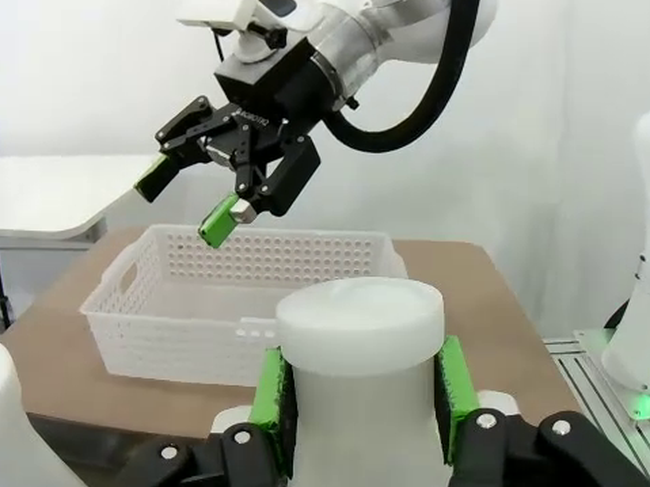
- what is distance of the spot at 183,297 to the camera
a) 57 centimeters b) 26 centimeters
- a) 57 centimeters
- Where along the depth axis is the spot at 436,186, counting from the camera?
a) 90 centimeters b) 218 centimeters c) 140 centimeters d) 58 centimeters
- c) 140 centimeters
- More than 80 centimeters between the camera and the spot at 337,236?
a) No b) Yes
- a) No
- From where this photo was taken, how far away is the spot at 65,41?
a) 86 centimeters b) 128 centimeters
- b) 128 centimeters
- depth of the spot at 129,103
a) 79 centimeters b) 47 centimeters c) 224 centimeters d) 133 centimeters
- d) 133 centimeters
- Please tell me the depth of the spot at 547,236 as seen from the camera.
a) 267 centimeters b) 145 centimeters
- b) 145 centimeters
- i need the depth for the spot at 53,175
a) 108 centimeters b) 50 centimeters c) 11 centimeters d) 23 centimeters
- a) 108 centimeters
